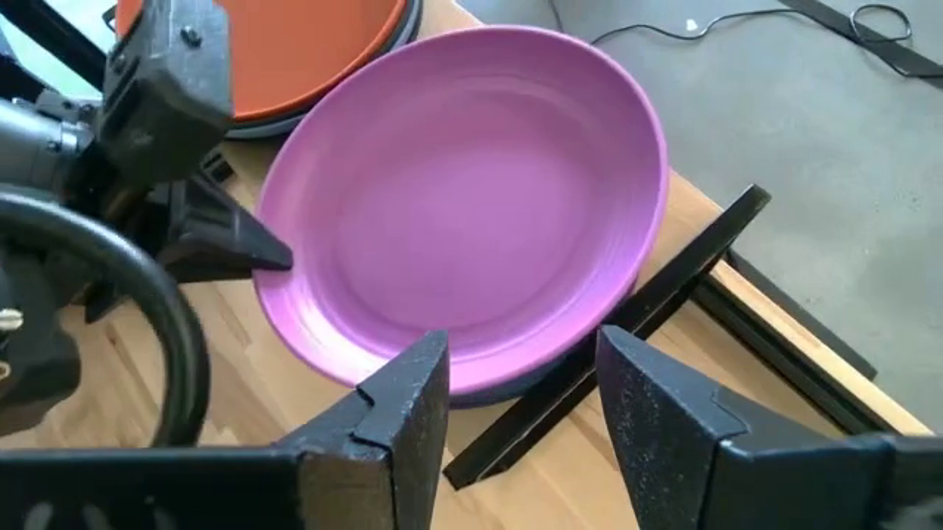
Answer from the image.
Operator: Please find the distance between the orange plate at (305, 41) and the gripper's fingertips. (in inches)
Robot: ~11.4 in
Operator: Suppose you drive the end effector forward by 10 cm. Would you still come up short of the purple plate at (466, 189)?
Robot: yes
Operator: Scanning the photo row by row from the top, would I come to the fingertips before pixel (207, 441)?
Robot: yes
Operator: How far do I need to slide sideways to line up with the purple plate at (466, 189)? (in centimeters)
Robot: 1.8 cm to the left
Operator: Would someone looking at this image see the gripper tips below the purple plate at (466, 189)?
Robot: yes
